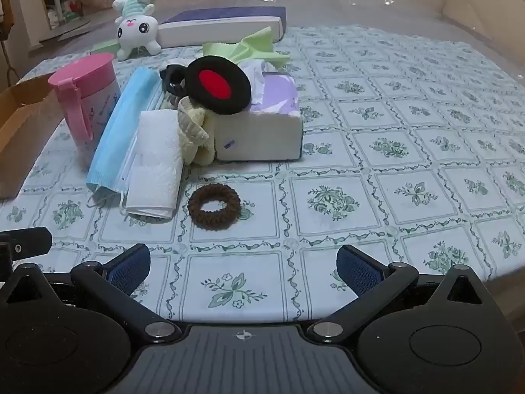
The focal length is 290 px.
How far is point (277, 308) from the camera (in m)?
0.208
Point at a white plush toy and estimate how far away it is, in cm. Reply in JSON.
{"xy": [138, 29], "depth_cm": 64.0}
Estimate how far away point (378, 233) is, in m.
0.249
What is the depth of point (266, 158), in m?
0.330
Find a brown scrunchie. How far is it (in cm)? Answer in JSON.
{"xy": [210, 220], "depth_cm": 26.9}
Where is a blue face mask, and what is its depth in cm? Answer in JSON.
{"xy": [114, 154], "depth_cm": 29.5}
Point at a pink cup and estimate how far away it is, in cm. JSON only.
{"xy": [87, 88], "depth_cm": 28.6}
